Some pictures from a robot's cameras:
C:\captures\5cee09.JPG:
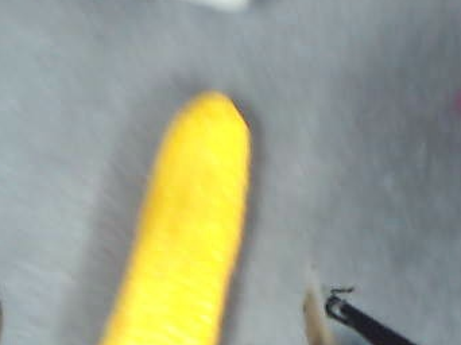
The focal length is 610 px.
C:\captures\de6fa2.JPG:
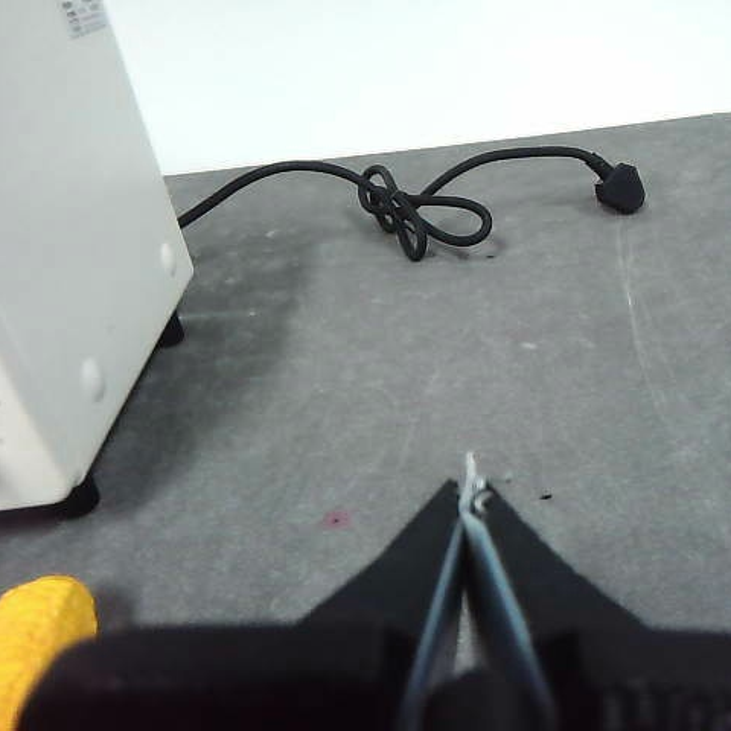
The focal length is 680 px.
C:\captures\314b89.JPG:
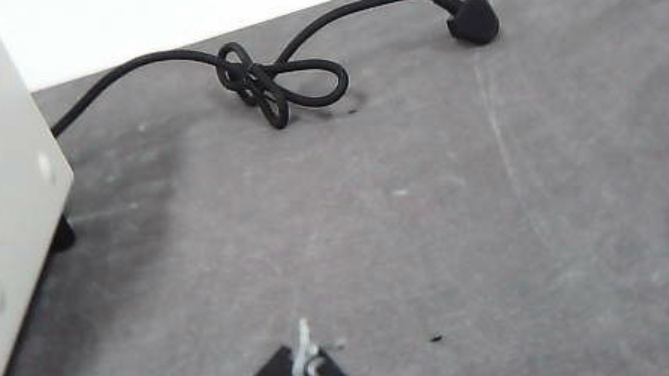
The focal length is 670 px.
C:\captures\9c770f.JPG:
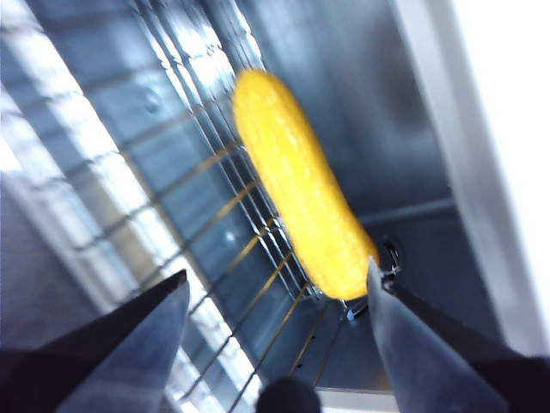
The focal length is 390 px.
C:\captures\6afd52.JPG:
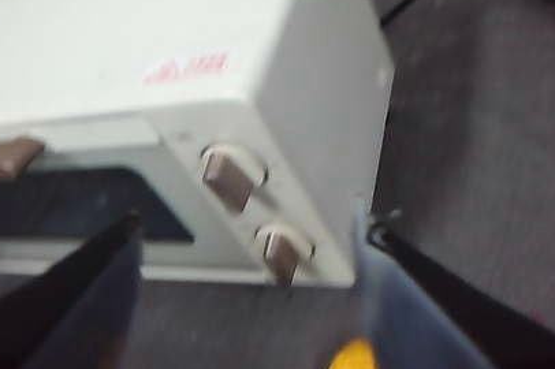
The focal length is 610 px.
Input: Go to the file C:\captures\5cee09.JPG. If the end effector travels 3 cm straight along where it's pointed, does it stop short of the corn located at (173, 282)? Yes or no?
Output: Yes.
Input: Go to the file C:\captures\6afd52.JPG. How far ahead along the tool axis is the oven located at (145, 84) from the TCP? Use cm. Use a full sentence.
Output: The oven located at (145, 84) lies ahead of the gripper tips, along the gripper axis, by 18.8 cm.
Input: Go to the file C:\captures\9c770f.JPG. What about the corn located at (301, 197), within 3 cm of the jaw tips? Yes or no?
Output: No.
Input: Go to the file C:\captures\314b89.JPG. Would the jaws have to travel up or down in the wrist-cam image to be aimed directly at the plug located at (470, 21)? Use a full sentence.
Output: To be aimed dead at the plug located at (470, 21), I should move in my camera view up.
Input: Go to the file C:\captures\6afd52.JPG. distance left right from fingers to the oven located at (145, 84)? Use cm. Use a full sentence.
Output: The horizontal offset in the image from the tool tip to the oven located at (145, 84) is 5.4 cm to the left.
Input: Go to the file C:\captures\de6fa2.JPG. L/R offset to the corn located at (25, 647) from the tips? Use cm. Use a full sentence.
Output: The TCP must translate sideways to align with the corn located at (25, 647), by 13.7 cm to the left.
